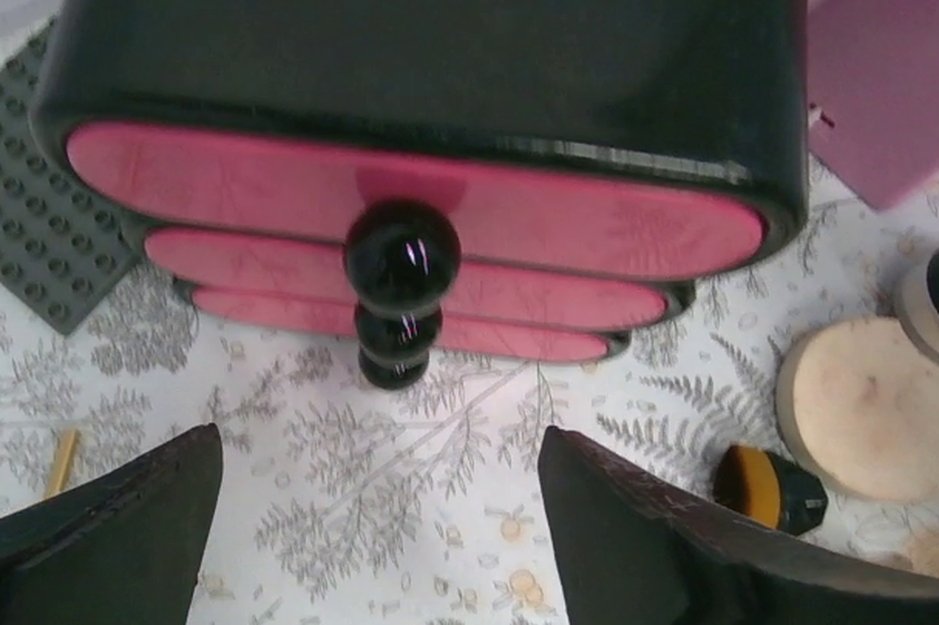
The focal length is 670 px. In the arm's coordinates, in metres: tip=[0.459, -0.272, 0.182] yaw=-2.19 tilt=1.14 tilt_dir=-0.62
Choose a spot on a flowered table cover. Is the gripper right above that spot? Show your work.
Flowered table cover: at (379, 610)
Going straight down, the gripper lands at: (375, 494)
Gap right in the picture ~ 0.002 m
Gap up in the picture ~ -0.051 m
Picture right, in the arm's axes = (cos(yaw), sin(yaw)) = (cos(-2.19), sin(-2.19)) = (-0.580, -0.814)
Picture up, in the arm's axes = (-sin(yaw), cos(yaw)) = (0.814, -0.580)
Move = gap right * picture right + gap up * picture up = 0.002 * (-0.580, -0.814) + (-0.051) * (0.814, -0.580) = (-0.043, 0.028) m
Goal = tip + move = (0.459, -0.272) + (-0.043, 0.028) = (0.416, -0.244) m
Length of the move = sqrt((-0.043)**2 + 0.028**2) = 0.051 m
Lined up (within 0.02 m)? 0.051 >= 0.02, so no
